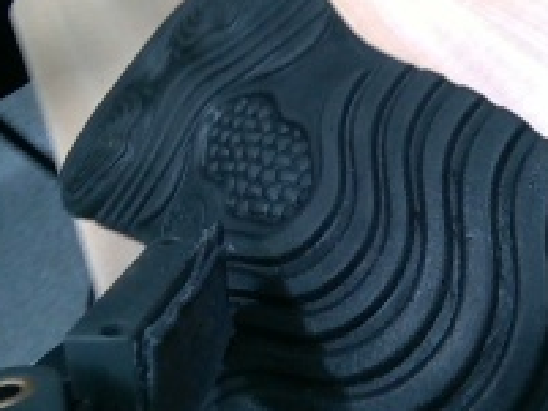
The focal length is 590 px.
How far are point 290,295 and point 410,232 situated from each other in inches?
0.88

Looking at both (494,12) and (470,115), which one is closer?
(470,115)

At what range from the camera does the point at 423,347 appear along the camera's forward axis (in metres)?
0.084

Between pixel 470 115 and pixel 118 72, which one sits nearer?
pixel 470 115

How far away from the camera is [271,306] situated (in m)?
0.099

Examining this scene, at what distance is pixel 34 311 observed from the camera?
3.762 feet

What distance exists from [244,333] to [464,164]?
0.046m

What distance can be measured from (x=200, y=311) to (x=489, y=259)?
4.2cm

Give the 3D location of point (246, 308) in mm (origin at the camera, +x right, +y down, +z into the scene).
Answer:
(-4, 18, 102)

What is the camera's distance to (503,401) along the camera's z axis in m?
0.077

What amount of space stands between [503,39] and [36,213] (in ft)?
3.996

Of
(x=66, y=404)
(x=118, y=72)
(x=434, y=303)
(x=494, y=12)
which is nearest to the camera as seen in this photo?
(x=66, y=404)

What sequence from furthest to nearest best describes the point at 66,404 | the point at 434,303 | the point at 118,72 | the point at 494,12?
the point at 118,72
the point at 494,12
the point at 434,303
the point at 66,404

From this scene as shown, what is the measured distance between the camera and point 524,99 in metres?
0.188

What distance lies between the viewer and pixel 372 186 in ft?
0.314

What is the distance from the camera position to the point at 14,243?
1269mm

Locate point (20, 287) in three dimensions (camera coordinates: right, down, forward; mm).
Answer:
(-469, 155, 1195)

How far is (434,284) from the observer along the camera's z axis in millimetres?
86

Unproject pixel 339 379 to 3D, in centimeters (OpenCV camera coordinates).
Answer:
(1.0, 2.6, 8.9)

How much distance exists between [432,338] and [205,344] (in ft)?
0.106

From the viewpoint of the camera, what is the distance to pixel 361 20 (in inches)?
9.60

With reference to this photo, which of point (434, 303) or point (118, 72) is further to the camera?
point (118, 72)

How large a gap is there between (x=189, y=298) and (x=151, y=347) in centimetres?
1.1
